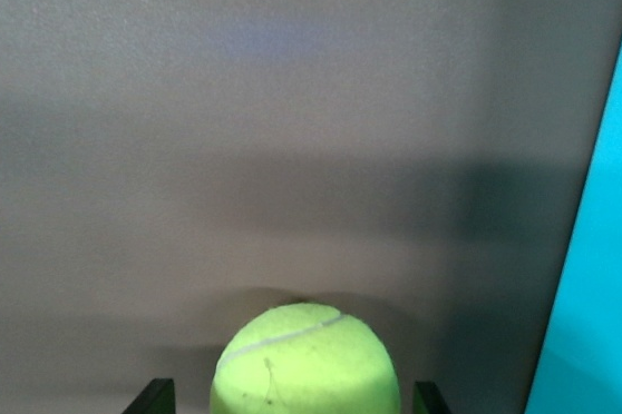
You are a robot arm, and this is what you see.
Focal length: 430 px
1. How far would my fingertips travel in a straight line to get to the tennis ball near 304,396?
3.8 centimetres
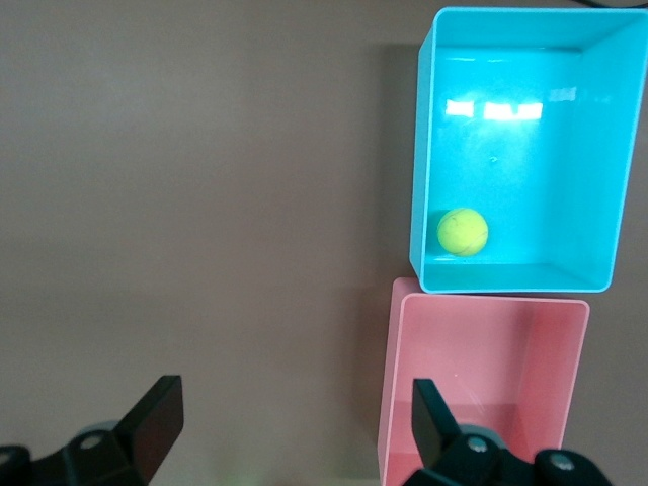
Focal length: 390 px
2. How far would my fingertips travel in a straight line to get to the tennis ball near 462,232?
39.9 centimetres
